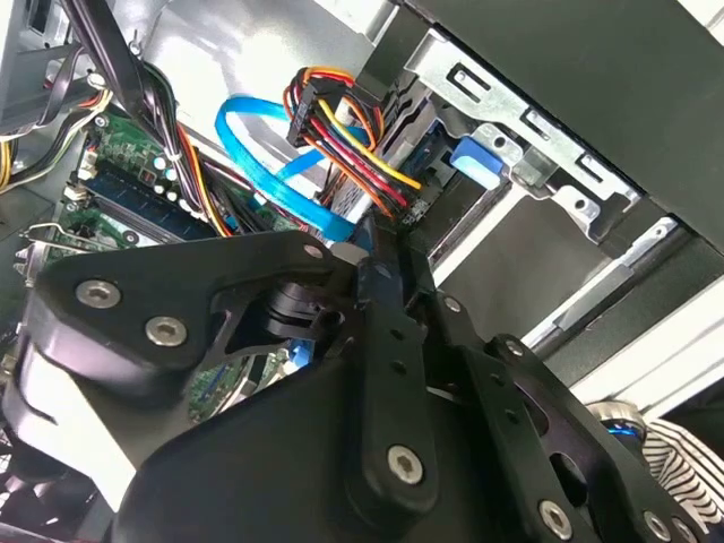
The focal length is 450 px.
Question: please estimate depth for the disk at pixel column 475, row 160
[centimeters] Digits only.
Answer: 13.9

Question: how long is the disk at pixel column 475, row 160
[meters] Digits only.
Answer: 0.017

